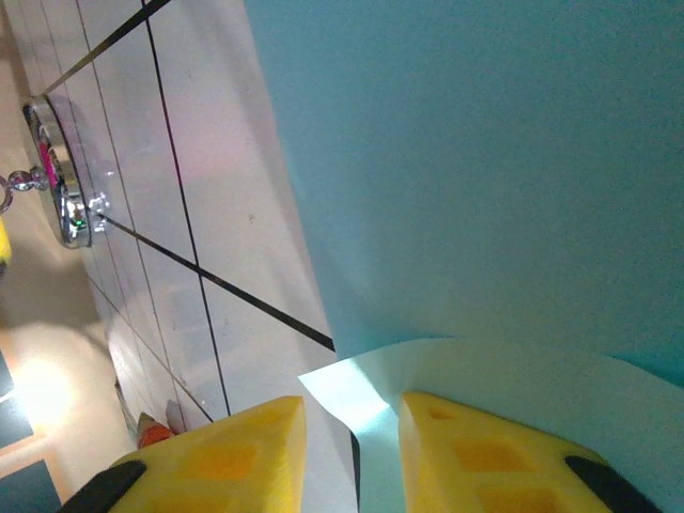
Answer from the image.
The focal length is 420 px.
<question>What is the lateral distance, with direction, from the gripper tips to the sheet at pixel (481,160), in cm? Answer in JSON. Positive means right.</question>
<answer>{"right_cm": 2.0}</answer>
